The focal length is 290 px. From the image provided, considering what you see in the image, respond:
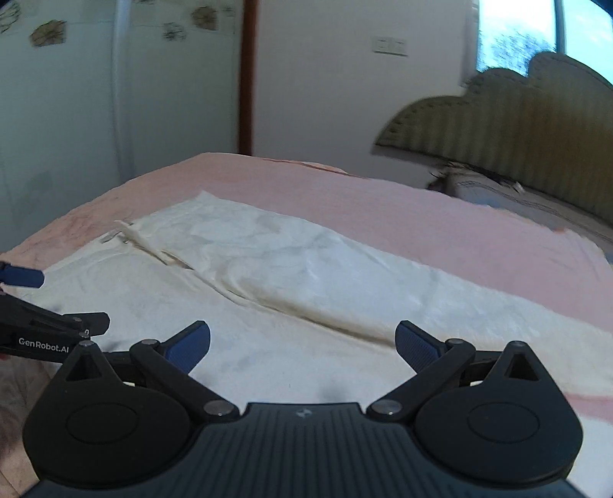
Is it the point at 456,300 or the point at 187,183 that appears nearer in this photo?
the point at 456,300

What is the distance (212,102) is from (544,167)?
1.718m

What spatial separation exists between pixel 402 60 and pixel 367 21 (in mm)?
286

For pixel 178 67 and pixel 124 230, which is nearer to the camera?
pixel 124 230

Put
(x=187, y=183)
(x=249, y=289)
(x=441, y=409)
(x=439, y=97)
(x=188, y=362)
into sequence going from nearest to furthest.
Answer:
(x=441, y=409) < (x=188, y=362) < (x=249, y=289) < (x=187, y=183) < (x=439, y=97)

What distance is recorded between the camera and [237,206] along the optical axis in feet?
1.189

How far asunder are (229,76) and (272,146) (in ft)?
1.647

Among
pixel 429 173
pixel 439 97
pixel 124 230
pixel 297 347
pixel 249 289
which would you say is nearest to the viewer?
pixel 297 347

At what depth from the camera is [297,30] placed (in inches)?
47.76

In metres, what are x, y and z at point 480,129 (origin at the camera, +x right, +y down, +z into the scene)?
(0.843, -0.629, 1.107)

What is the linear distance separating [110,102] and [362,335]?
1.051 m

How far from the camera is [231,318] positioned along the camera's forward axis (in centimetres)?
20.3

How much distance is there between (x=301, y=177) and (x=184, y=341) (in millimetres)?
436

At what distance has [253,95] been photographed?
147.6 centimetres

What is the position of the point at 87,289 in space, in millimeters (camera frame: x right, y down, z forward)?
(-200, 27, 206)

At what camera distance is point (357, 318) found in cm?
21.1

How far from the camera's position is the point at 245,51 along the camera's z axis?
4.251ft

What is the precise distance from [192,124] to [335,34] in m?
0.873

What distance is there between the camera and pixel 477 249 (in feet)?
1.094

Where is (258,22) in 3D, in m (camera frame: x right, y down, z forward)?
(-0.277, -1.369, 1.236)

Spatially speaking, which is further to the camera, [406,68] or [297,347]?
[406,68]

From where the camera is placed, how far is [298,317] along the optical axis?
8.37 inches

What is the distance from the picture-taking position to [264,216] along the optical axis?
13.53 inches
